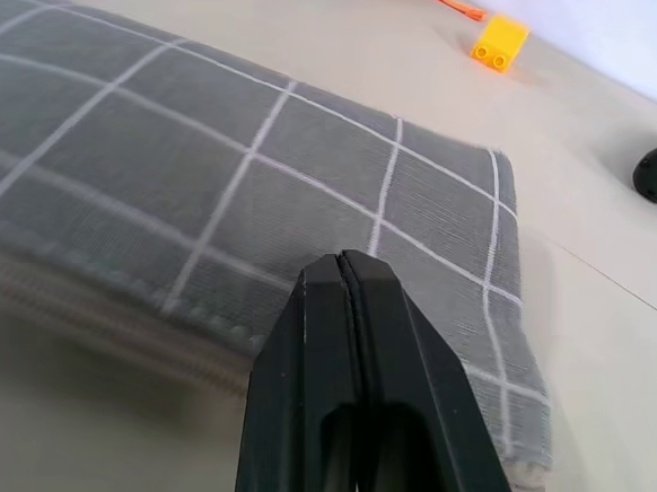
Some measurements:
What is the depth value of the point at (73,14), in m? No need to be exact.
0.14 meters
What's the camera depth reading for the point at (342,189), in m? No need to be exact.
0.12 meters
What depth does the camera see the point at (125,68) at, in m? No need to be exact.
0.12 meters
